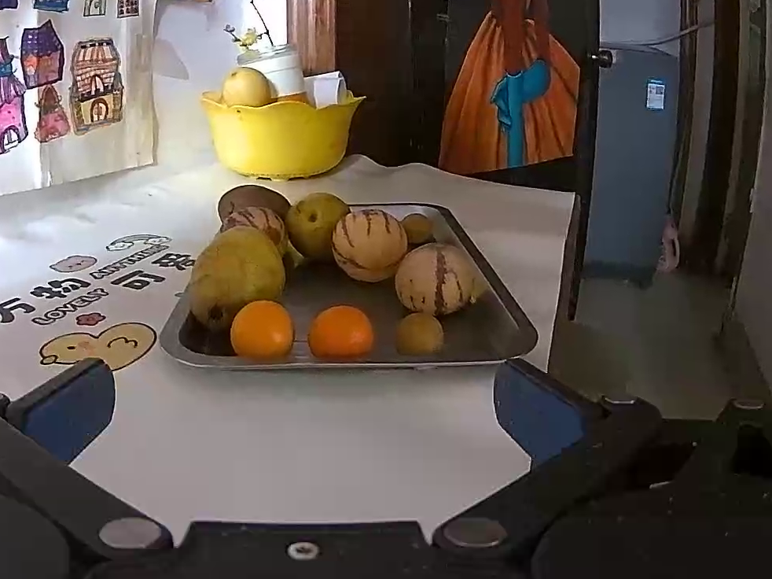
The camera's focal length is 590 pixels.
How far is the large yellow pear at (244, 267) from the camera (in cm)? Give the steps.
True span ≈ 6.1 cm
Edge pixels: (189, 300), (278, 248)
Span in the image = √((278 − 189)² + (300 − 248)²) = 103 px
Depth = focal length × true span / span in the image = 590 × 6.1 / 103 = 34.9 cm
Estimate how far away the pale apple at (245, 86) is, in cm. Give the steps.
True span ≈ 5.8 cm
Edge pixels: (222, 86), (271, 86)
Span in the image = 271 − 222 = 49 px
Depth = focal length × true span / span in the image = 590 × 5.8 / 49 = 69.8 cm
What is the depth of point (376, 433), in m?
0.246
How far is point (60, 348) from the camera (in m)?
0.320
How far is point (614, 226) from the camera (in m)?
1.925
